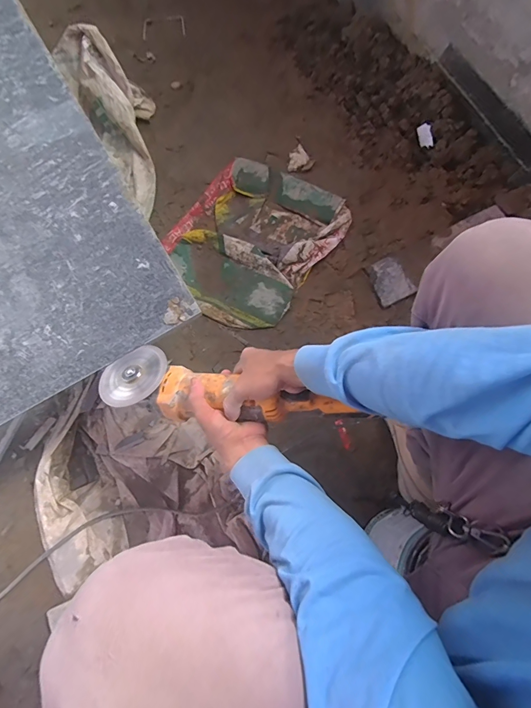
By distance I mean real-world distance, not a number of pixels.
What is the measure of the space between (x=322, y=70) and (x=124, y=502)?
1.14m

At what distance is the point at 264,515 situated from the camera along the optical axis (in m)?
0.40

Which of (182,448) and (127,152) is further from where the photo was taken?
(127,152)

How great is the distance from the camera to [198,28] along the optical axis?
107.7cm

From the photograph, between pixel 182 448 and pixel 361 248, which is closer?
pixel 182 448

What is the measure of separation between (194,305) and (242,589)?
15.78 inches

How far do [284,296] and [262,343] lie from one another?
0.12m

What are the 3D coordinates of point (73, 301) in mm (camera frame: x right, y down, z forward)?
(-306, -85, 592)

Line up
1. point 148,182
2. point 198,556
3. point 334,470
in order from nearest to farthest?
point 198,556
point 334,470
point 148,182

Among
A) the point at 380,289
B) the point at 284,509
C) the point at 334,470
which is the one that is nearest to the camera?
the point at 284,509

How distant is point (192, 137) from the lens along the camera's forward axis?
0.96 metres

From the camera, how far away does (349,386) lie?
0.38m

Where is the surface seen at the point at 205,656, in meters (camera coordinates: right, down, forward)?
(-0.039, 0.196, 0.240)

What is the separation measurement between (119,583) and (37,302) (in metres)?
0.49

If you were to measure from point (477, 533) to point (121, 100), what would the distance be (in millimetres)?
1096

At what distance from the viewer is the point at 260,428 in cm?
49.1

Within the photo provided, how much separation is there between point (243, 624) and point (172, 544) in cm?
8.2

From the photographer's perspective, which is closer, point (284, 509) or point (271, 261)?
point (284, 509)

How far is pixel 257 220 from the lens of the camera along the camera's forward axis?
883mm

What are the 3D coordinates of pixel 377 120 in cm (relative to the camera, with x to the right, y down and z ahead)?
(28.4, -58.8, 93.4)

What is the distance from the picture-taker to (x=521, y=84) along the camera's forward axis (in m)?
0.74

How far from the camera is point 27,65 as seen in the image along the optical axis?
0.74 meters

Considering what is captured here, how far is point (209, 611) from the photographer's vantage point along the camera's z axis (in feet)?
0.85
